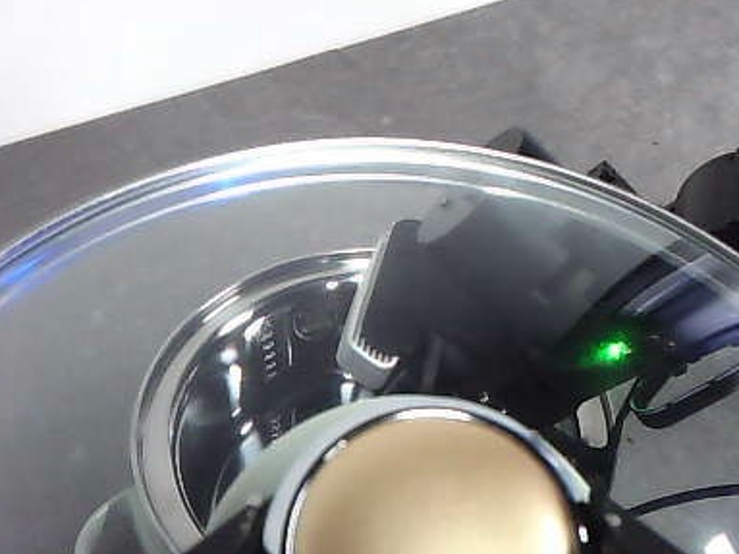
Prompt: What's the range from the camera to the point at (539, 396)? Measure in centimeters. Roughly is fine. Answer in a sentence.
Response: In camera coordinates, the point at (539, 396) has a depth of 23 centimeters.

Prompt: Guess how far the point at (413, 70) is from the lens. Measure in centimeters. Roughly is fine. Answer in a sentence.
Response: The estimated depth of the point at (413, 70) from the camera is 91 centimeters.

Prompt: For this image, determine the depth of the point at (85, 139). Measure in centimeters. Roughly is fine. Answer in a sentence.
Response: The point at (85, 139) has a depth from the camera of 82 centimeters.

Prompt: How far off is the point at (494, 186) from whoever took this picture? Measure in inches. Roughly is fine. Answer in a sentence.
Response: Relative to the camera, the point at (494, 186) sits at a depth of 8 inches.

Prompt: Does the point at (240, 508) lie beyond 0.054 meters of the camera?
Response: yes

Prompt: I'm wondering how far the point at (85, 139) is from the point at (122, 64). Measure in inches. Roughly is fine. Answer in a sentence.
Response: Between the point at (122, 64) and the point at (85, 139), the distance is 3 inches.

